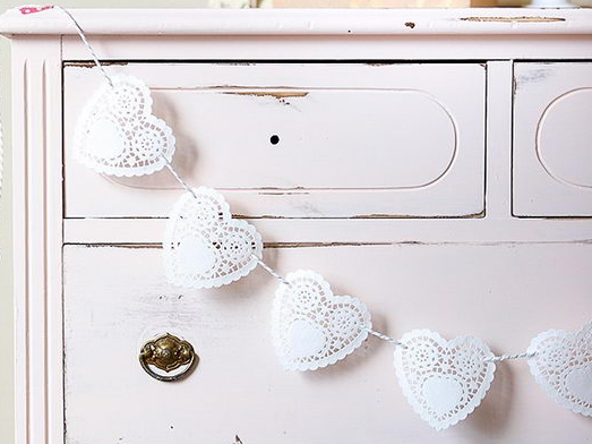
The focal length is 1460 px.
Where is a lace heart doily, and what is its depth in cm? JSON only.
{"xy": [122, 131], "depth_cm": 135.0}
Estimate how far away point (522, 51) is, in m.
1.383
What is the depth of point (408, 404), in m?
1.405
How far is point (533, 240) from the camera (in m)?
1.394
